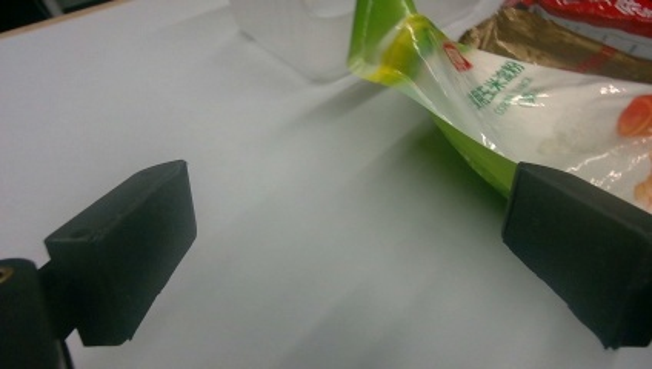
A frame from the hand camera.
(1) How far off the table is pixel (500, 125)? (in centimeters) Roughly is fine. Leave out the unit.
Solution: 3
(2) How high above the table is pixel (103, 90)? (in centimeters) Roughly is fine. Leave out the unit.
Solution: 0
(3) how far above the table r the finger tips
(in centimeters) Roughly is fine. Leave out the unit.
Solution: 5
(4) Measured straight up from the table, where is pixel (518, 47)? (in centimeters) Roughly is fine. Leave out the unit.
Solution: 3
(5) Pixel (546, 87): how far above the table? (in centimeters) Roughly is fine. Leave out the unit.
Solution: 4
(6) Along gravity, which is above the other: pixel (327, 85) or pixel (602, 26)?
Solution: pixel (602, 26)
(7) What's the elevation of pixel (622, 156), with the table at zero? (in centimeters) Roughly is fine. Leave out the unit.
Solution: 3
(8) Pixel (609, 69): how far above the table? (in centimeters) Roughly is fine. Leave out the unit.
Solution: 3
